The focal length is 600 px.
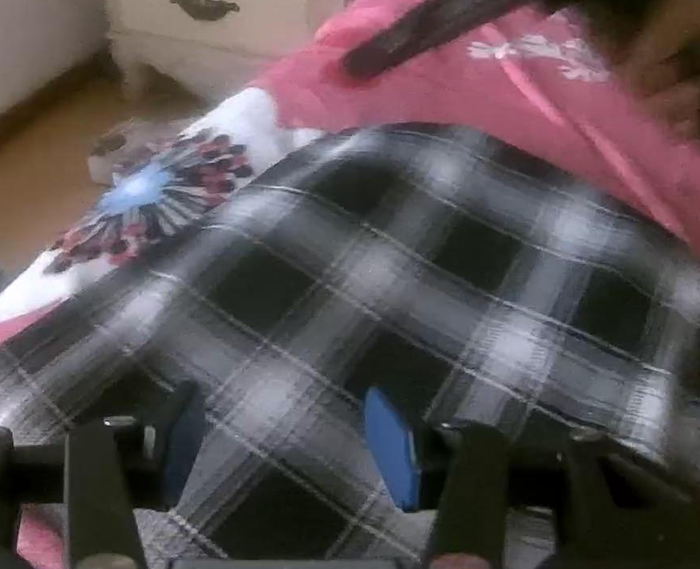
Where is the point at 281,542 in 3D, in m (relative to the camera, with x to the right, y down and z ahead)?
(-0.019, 0.078, 0.167)

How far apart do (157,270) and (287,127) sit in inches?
6.57

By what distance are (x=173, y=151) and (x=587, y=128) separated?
0.269m

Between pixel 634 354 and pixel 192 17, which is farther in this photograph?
pixel 192 17

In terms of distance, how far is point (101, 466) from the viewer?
8.3 centimetres

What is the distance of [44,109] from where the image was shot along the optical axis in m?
1.225

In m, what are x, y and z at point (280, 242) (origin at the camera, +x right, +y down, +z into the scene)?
(-0.027, -0.016, 0.229)

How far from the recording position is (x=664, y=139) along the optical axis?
37.7cm

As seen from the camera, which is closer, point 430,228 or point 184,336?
point 184,336

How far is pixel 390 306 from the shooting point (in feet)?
0.724

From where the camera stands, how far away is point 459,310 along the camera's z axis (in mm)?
224

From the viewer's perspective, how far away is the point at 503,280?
233mm

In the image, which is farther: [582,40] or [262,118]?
[582,40]

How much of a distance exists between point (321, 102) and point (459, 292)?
0.198 metres

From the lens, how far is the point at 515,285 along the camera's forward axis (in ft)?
0.761

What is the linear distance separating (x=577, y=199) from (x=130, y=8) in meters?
1.123

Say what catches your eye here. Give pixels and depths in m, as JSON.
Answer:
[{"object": "plaid garment", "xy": [359, 284], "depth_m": 0.224}, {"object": "pink floral bedspread", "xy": [560, 83], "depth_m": 0.411}]

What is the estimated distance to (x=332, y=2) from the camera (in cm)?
92.3
